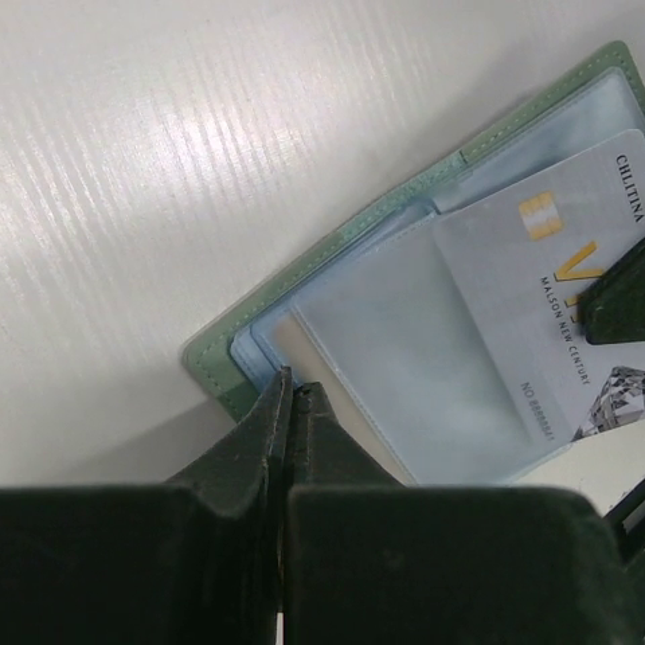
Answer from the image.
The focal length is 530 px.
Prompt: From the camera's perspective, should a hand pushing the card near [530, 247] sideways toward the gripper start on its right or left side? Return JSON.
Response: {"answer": "right"}

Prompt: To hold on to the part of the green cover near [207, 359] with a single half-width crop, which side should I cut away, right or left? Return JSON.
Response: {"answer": "right"}

